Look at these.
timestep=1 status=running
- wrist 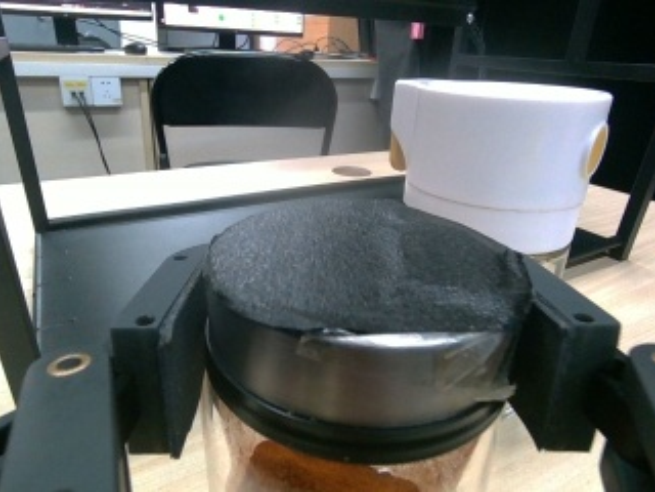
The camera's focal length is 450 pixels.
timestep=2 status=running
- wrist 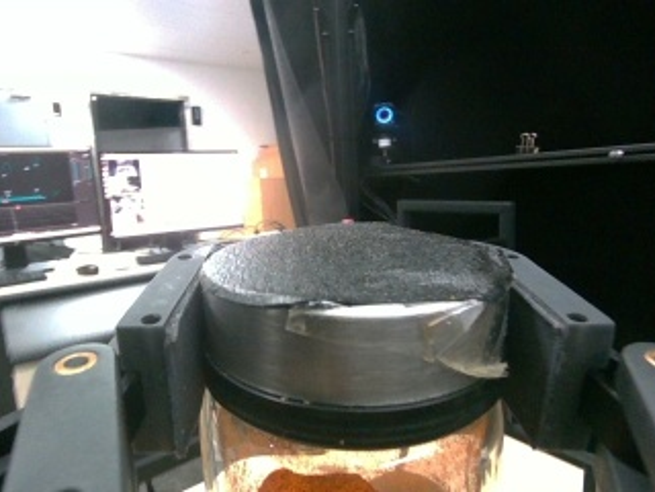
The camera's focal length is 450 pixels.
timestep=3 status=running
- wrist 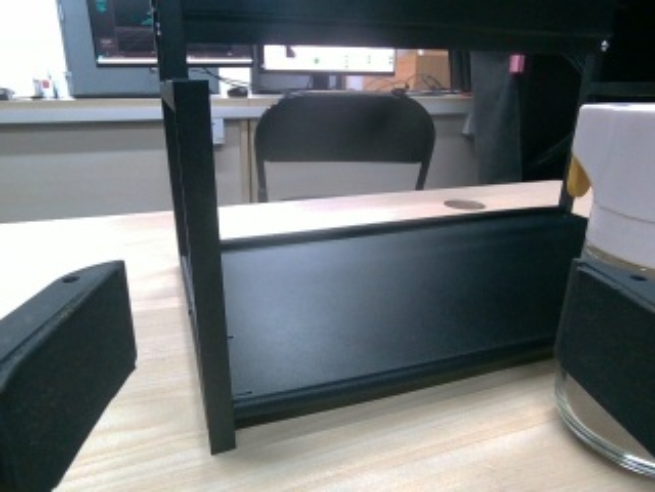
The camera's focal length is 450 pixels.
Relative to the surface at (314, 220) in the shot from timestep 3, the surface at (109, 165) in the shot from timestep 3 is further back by 88.8 cm.
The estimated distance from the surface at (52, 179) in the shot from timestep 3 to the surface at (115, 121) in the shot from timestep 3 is 26.6 cm.
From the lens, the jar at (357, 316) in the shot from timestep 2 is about 6.5 cm away.
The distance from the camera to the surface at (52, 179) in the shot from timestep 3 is 133.0 cm.
